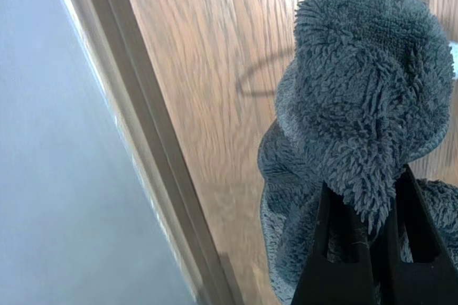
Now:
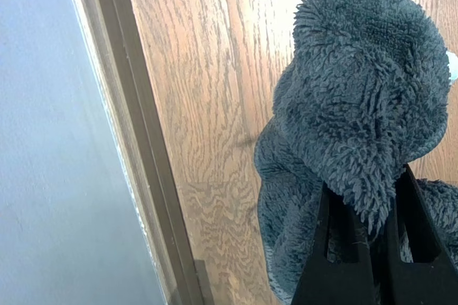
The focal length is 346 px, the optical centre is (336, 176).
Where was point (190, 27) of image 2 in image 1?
[195, 25]
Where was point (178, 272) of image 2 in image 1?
[203, 268]
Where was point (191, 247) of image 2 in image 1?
[214, 243]
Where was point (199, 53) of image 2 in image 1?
[207, 52]
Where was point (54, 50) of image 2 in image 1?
[54, 73]
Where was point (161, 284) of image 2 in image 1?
[187, 281]
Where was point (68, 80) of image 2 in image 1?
[73, 102]
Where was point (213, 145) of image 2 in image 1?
[229, 146]
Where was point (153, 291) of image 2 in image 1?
[180, 290]
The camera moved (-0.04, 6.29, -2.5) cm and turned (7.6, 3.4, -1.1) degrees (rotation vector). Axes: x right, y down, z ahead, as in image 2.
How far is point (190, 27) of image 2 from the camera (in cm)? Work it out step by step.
Same point in image 1: (195, 25)
Lens distortion: small
Corrected for the turn = (195, 25) rotated by (-7.6, -3.4, 1.1) degrees = (180, 71)
Parallax in y = 71 - 27 = 44 px
Pixels from centre = 71 - 176 = -105 px
Depth = (focal length · move down - pixels from centre · move ahead) / parallax = (346 · 6.29 - (-105) · (-2.5)) / 44 = (2176.34 - 262.5) / 44 = 1913.84 / 44 = 43.5 cm
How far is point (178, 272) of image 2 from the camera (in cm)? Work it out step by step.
Same point in image 1: (203, 268)
Lens distortion: small
Corrected for the turn = (203, 268) rotated by (-7.6, -3.4, 1.1) degrees = (170, 319)
Parallax in y = 319 - 272 = 47 px
Pixels from centre = 319 - 176 = 143 px
Depth = (focal length · move down - pixels from centre · move ahead) / parallax = (346 · 6.29 - 143 · (-2.5)) / 47 = (2176.34 - (-357.5)) / 47 = 2533.84 / 47 = 53.9 cm
